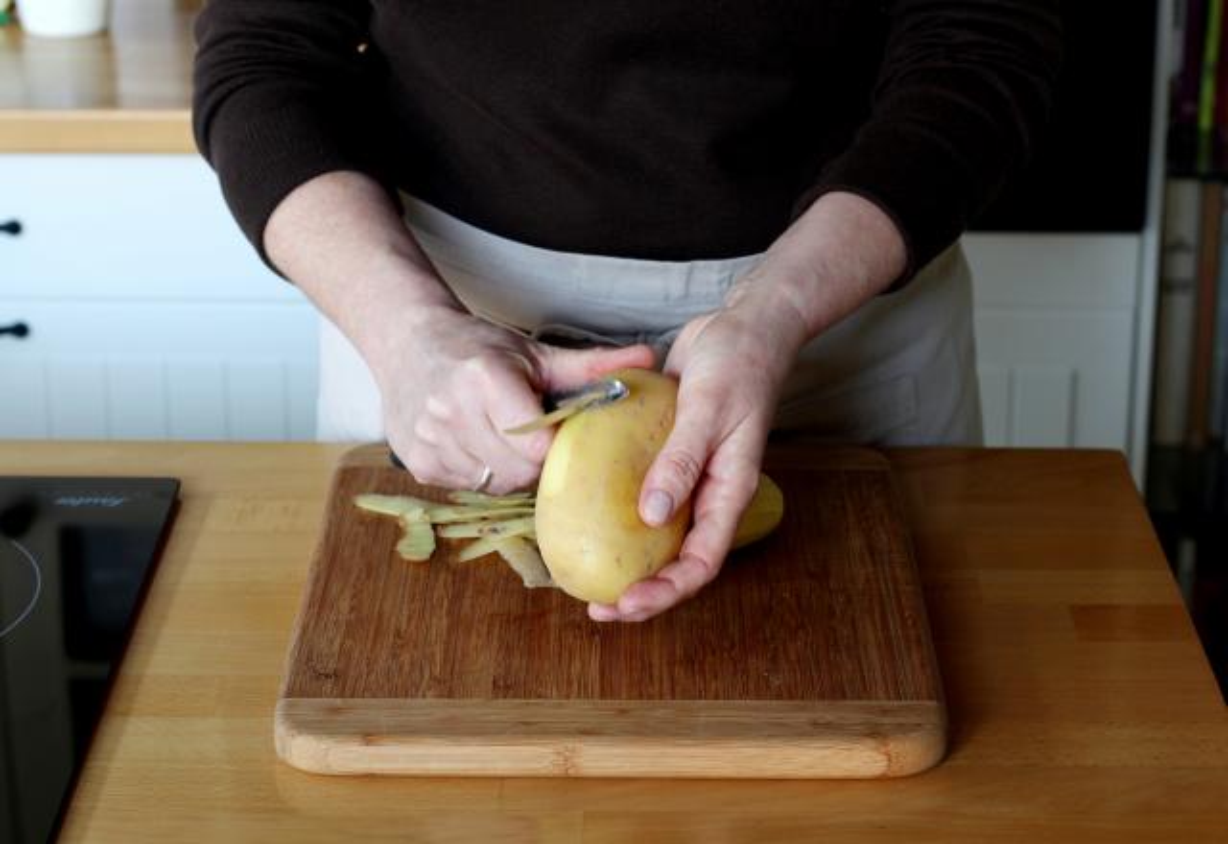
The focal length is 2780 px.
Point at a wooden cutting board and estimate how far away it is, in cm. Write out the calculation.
Position in the image: (620, 687)
Edge pixels: (286, 664), (925, 641)
Span in pixels = √((925 - 286)² + (664 - 641)²) = 639 px
True span ≈ 34.6 cm
Depth = focal length · true span / span in pixels = 2780 · 34.6 / 639 = 150.5 cm
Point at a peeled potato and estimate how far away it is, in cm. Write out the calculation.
Position in the image: (607, 493)
Edge pixels: (584, 599), (636, 371)
Span in pixels = √((636 - 584)² + (599 - 371)²) = 234 px
True span ≈ 12.7 cm
Depth = focal length · true span / span in pixels = 2780 · 12.7 / 234 = 150.9 cm
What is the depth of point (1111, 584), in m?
1.632
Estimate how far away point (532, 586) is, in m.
1.572
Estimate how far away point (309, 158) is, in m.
1.726
